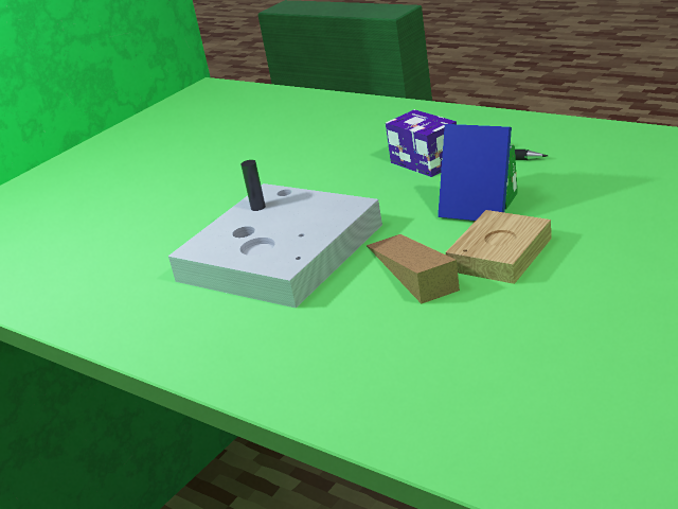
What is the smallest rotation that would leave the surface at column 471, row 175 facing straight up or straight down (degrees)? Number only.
64
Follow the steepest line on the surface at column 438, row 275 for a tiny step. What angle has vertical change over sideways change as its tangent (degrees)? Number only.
90
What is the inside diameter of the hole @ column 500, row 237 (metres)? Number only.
0.037
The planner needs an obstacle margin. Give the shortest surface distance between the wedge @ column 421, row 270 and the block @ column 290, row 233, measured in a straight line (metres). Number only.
0.006
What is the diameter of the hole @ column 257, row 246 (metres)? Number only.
0.044
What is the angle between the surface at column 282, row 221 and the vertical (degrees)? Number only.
90
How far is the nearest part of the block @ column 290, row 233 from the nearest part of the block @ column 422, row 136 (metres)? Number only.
0.143
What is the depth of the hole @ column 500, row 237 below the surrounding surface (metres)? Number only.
0.004
